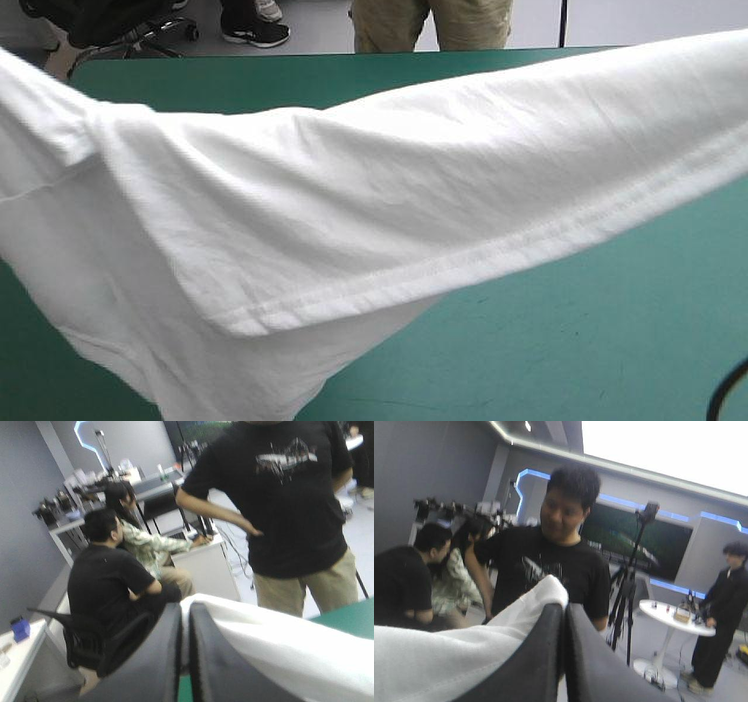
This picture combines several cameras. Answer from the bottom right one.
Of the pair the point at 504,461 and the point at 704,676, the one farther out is the point at 504,461.
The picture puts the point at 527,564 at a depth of 107 centimeters.
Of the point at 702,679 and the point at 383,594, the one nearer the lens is the point at 383,594.
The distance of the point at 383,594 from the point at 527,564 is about 107 centimeters.
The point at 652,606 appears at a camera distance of 296 centimeters.
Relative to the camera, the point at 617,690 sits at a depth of 7 centimeters.
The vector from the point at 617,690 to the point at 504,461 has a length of 605 centimeters.
